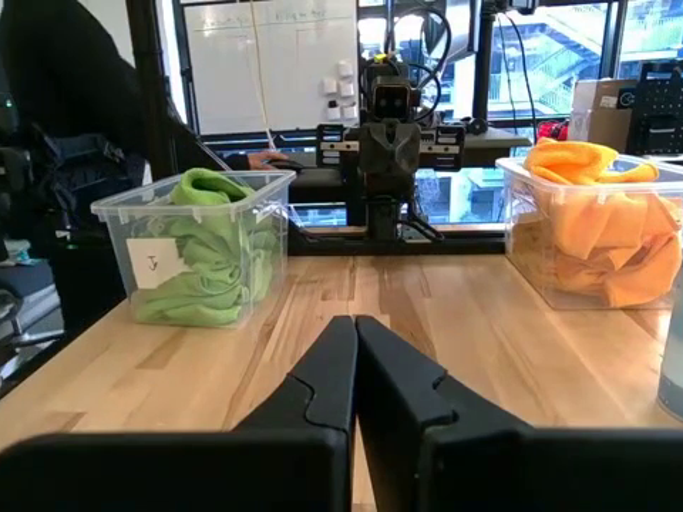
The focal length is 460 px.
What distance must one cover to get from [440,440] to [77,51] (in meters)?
1.00

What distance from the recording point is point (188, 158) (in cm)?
74.8

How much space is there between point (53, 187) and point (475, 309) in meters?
0.70

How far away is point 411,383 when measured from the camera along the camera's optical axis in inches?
2.85

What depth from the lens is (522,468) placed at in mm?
37

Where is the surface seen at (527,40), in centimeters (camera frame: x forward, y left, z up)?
(353.3, -138.8, 161.8)

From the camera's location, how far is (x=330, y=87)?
334.6cm

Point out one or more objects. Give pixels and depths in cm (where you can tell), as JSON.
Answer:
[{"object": "orange towels", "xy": [598, 214], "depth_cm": 49.2}, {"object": "windows", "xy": [417, 34]}]

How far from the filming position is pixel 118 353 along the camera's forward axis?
0.48 metres

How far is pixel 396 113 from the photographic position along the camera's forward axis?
0.59 m

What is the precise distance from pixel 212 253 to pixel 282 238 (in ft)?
0.52

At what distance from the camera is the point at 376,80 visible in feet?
1.93

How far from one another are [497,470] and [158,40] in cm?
77.6

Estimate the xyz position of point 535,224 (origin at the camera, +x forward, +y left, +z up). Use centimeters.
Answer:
(56.1, -23.0, 3.8)

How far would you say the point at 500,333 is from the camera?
507 millimetres

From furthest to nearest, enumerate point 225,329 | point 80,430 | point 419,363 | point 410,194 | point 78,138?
point 78,138 > point 410,194 > point 225,329 > point 80,430 > point 419,363

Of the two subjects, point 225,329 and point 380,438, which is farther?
point 225,329

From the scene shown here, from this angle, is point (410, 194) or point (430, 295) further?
point (410, 194)
